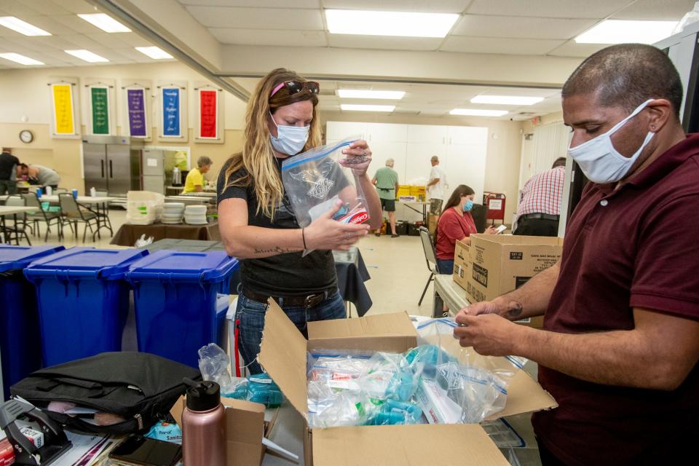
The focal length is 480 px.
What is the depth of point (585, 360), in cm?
91.9
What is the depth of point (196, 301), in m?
1.631
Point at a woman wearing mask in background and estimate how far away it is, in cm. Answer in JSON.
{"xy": [274, 217], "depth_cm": 139.7}
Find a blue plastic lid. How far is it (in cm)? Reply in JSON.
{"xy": [85, 263], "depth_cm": 164.6}
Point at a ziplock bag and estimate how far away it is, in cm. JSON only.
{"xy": [324, 184], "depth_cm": 131.6}
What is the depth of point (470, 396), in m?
1.052
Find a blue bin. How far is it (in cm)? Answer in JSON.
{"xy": [82, 301], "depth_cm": 162.3}
